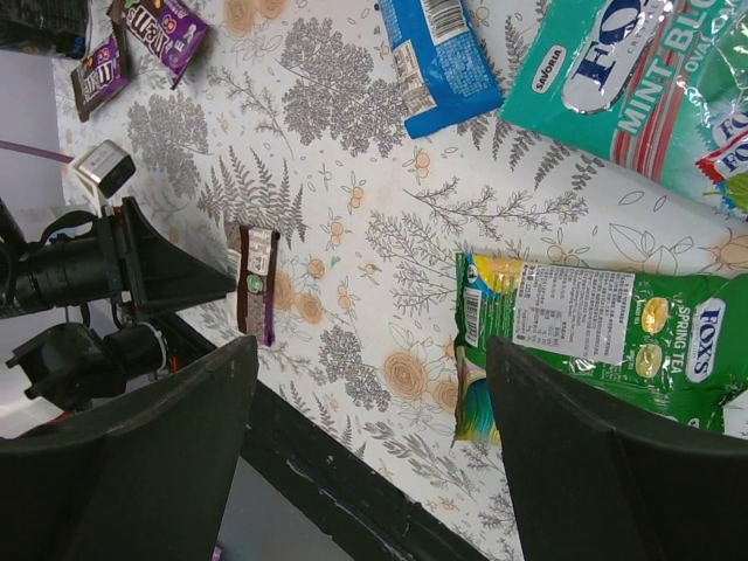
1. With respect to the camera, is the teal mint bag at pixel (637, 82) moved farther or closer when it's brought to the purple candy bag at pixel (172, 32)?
Farther.
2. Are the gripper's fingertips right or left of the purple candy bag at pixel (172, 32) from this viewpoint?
Right.
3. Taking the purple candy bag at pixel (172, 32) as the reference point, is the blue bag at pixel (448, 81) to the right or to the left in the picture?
Right.
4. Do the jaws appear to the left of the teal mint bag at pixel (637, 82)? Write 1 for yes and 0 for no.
1
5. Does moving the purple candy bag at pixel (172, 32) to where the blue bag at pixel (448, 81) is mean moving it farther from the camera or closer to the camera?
Closer.
